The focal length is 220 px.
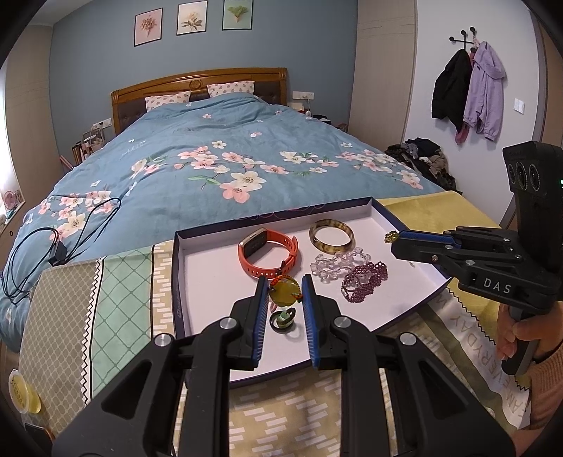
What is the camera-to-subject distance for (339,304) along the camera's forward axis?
0.687 ft

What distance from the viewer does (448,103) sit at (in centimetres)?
101.5

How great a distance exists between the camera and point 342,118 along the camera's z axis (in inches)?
93.54

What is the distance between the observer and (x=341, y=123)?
2416 millimetres

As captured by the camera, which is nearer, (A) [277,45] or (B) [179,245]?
(B) [179,245]

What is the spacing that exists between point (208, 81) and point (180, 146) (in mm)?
1437

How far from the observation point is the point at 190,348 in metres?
0.070

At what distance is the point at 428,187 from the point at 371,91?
1.853 m

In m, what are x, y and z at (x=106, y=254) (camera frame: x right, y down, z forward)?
(-0.355, 0.056, 0.322)

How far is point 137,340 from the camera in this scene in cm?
15.5

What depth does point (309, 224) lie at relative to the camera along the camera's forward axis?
0.306 metres

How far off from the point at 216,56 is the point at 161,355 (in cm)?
233.2

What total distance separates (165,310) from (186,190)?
1.118 ft

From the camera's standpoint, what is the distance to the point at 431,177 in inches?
49.54

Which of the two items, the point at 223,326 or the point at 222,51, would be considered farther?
the point at 222,51

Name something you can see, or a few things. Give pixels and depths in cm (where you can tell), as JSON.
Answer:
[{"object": "amber bangle", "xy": [330, 235]}, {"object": "blue floral cover", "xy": [218, 168], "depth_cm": 57.5}, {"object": "green ring", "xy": [281, 319]}, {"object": "black cable", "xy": [53, 246]}, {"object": "white tray", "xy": [177, 277], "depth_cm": 19.9}, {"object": "orange watch", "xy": [267, 254], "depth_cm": 26.3}]

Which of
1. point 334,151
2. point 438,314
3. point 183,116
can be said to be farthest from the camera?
point 183,116

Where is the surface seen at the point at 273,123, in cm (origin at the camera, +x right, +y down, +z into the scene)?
(-6.5, -63.9, 123.5)
